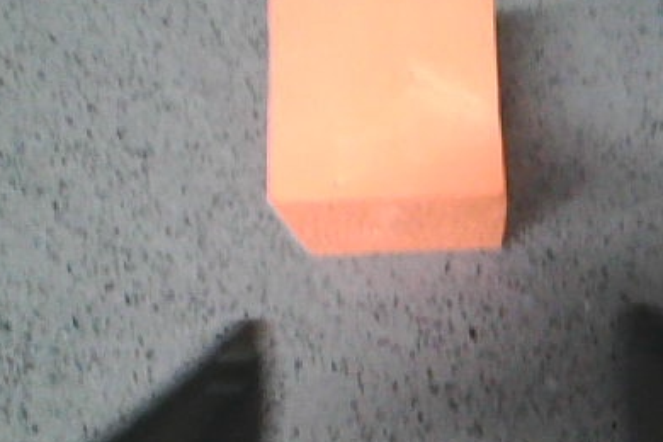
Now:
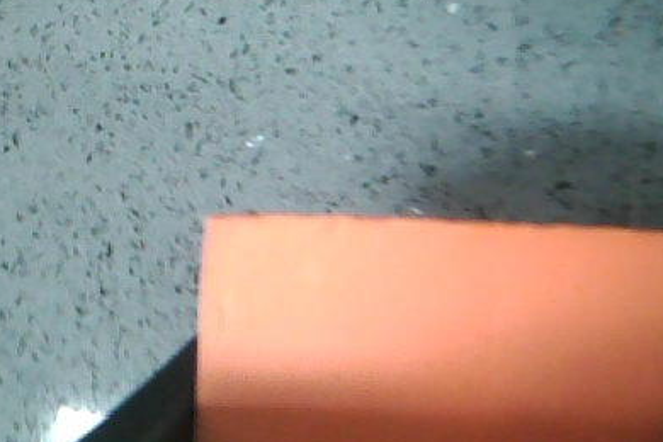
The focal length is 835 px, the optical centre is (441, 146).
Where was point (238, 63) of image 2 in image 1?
out of view
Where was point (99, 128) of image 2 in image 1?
out of view
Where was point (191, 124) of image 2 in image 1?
out of view
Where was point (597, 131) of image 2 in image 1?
out of view
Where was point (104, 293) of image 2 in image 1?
out of view
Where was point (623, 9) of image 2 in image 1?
out of view
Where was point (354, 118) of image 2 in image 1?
out of view
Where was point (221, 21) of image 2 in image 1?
out of view
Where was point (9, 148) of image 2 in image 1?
out of view
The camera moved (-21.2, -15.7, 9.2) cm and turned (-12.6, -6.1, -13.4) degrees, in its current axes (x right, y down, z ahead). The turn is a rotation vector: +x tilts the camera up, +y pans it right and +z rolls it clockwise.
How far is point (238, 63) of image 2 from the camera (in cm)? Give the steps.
Match in image 1: out of view, so can't triangulate
Estimated depth ≈ 21.2 cm
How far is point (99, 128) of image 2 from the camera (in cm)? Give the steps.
Match in image 1: out of view, so can't triangulate
Estimated depth ≈ 21.2 cm
